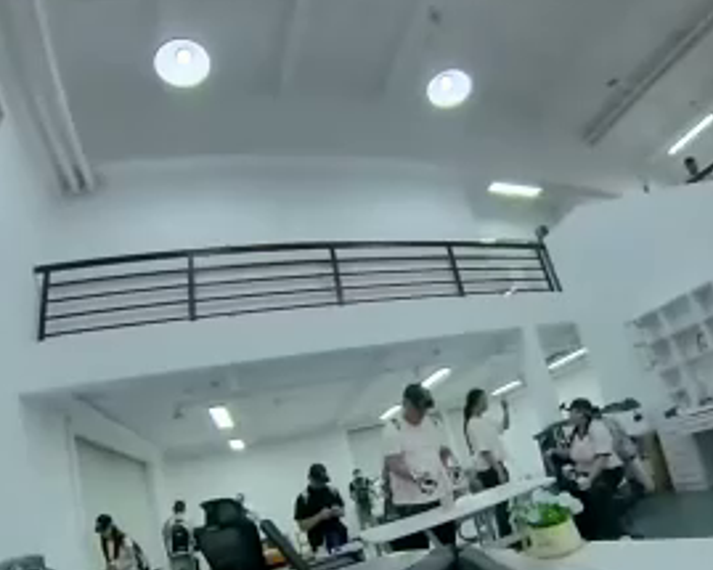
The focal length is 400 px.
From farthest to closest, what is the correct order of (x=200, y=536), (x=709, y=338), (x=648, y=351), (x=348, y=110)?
1. (x=348, y=110)
2. (x=648, y=351)
3. (x=709, y=338)
4. (x=200, y=536)

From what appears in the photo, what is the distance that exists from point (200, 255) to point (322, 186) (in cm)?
183.7

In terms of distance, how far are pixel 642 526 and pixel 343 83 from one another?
6418mm

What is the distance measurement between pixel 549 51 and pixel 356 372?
5494 mm

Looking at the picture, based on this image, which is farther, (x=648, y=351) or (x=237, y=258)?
(x=237, y=258)

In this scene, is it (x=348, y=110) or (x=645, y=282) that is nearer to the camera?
(x=645, y=282)

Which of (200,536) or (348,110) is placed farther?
(348,110)

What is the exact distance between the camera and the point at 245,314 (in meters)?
4.06

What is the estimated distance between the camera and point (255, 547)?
6.780 feet

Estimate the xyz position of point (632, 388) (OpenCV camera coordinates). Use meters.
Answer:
(3.105, 1.115, 3.719)

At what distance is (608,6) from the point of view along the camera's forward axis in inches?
178.37

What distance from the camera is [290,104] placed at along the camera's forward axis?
559.5 centimetres

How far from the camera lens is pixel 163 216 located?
4673 mm

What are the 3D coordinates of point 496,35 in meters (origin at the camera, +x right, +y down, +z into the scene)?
(1.774, -3.597, 5.119)

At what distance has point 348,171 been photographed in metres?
5.57

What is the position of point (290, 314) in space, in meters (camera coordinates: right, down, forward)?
(-0.675, 0.287, 4.159)

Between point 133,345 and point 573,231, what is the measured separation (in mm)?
5201

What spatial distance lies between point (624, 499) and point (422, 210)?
432.1cm

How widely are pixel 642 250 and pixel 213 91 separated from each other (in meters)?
5.77

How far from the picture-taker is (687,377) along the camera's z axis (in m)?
3.00

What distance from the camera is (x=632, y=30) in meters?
4.80

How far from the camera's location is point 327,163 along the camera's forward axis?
5.37 metres

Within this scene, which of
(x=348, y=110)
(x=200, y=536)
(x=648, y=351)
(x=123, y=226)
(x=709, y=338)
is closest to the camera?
(x=200, y=536)
